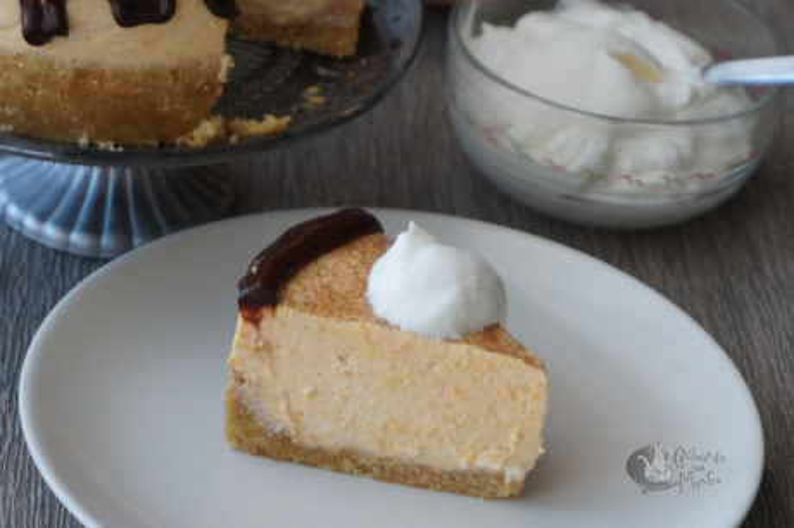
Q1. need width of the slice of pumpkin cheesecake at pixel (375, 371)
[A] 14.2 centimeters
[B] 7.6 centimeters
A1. B

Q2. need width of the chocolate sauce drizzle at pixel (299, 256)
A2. 1.2 centimeters.

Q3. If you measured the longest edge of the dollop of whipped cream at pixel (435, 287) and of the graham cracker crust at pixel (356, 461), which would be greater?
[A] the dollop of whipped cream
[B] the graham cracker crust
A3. B

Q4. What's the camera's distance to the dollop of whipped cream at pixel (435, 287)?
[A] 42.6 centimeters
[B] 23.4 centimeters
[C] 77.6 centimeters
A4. A

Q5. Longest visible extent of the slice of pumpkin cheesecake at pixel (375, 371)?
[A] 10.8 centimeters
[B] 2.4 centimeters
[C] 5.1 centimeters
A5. A

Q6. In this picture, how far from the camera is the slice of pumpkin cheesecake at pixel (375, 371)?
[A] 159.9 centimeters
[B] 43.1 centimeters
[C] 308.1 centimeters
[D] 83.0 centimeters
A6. B

